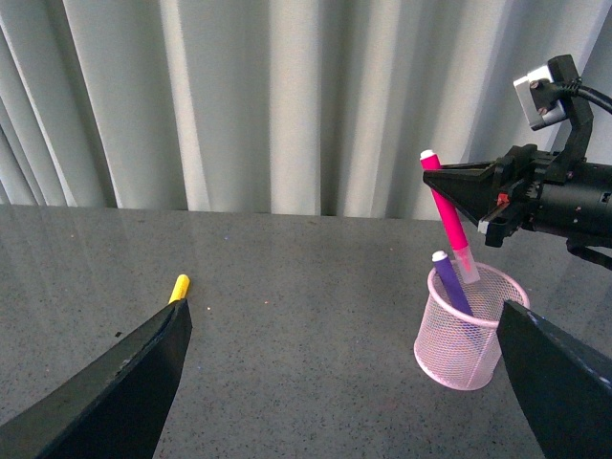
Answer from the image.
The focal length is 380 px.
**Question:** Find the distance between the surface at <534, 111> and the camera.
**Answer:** Roughly 255 millimeters.

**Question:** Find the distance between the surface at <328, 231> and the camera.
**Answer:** Roughly 623 millimeters.

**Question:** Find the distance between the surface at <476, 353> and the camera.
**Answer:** Roughly 342 millimeters.

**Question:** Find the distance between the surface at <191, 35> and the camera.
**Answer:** Roughly 506 millimeters.

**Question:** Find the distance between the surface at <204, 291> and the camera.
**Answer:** Roughly 487 millimeters.

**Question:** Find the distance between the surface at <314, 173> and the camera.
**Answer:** Roughly 624 millimeters.

